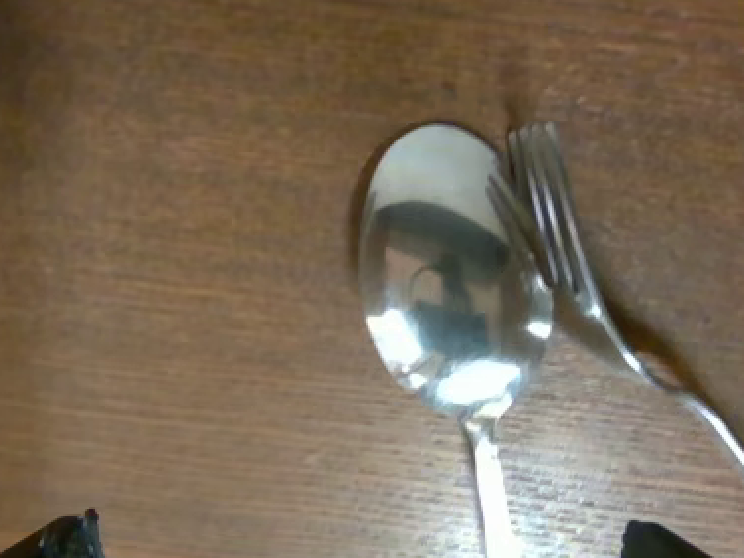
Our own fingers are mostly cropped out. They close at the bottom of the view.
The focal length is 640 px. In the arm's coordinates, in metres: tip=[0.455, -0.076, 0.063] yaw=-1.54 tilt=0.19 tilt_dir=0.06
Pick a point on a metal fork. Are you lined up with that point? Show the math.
Metal fork: pixel (537, 157)
Where the gripper would land: (354, 389)
Error right in the picture ≈ 0.040 m
Error up in the picture ≈ 0.058 m
Picture right, in the arm's axes = (cos(yaw), sin(yaw)) = (cos(-1.54), sin(-1.54)) = (0.031, -1.000)
Picture up, in the arm's axes = (-sin(yaw), cos(yaw)) = (1.000, 0.031)
Move = error right × picture right + error up × picture up = 0.040 × (0.031, -1.000) + 0.058 × (1.000, 0.031) = (0.059, -0.038) m
New position = tip + move = (0.455, -0.076) + (0.059, -0.038) = (0.514, -0.114) m
Distance to move = √(0.059² + (-0.038)²) = 0.070 m
Lined up (within 0.02 m)? 0.070 ≥ 0.02, so no
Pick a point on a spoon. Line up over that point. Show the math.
Spoon: pixel (458, 297)
Where the gripper would land: (354, 389)
Error right in the picture ≈ 0.024 m
Error up in the picture ≈ 0.024 m
Picture right, in the arm's axes = (cos(yaw), sin(yaw)) = (cos(-1.54), sin(-1.54)) = (0.031, -1.000)
Picture up, in the arm's axes = (-sin(yaw), cos(yaw)) = (1.000, 0.031)
Move = error right × picture right + error up × picture up = 0.024 × (0.031, -1.000) + 0.024 × (1.000, 0.031) = (0.025, -0.023) m
New position = tip + move = (0.455, -0.076) + (0.025, -0.023) = (0.480, -0.099) m
Distance to move = √(0.025² + (-0.023)²) = 0.034 m
Lined up before the move (within 0.02 m)? 0.034 ≥ 0.02, so no
